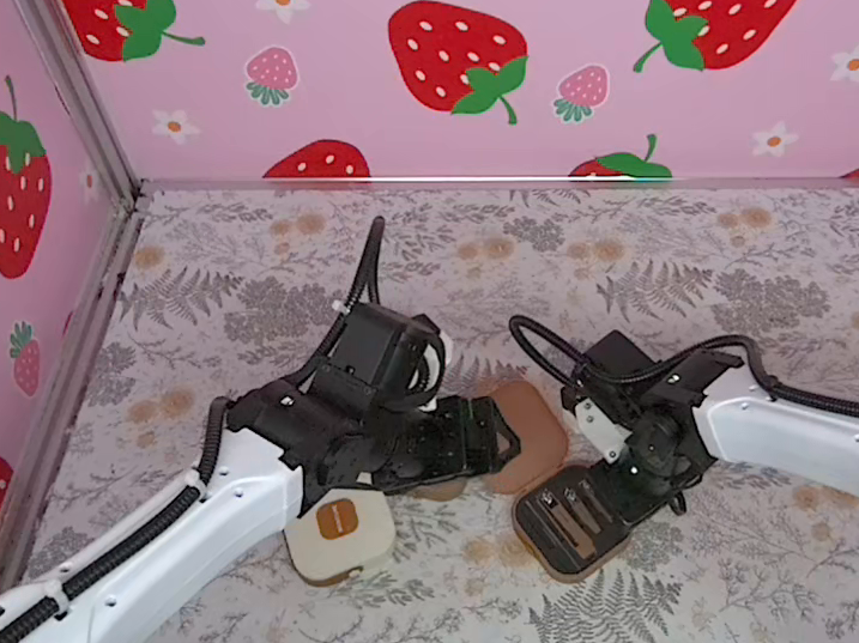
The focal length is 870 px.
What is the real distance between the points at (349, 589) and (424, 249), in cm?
45.3
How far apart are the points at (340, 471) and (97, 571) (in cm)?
17.1
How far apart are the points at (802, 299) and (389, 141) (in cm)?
58.7
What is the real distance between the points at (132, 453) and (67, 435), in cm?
9.0
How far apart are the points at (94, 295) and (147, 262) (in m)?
0.093
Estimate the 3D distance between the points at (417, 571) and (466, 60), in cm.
62.1
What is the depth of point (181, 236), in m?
1.176
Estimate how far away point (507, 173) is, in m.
1.252
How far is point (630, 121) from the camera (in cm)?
119.0
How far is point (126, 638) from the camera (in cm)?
46.0
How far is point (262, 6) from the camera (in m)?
1.055
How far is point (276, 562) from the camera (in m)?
0.897
